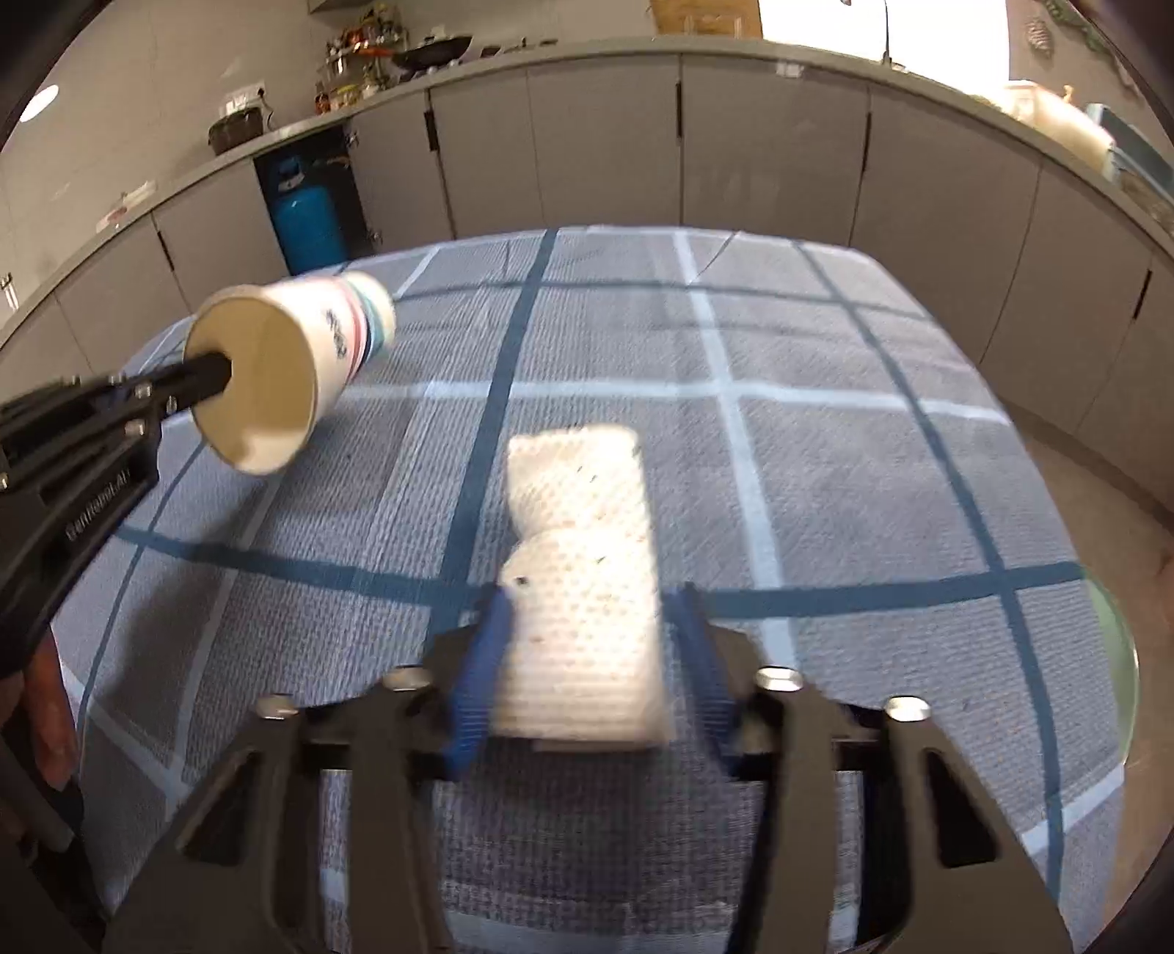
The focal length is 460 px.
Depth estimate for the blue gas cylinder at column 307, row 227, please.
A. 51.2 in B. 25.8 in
A
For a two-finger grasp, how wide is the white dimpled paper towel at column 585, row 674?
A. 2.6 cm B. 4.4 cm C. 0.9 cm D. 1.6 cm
B
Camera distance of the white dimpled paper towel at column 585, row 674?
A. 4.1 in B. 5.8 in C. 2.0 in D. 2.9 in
A
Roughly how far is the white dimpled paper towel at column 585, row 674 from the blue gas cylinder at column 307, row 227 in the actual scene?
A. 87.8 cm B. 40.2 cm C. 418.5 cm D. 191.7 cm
D
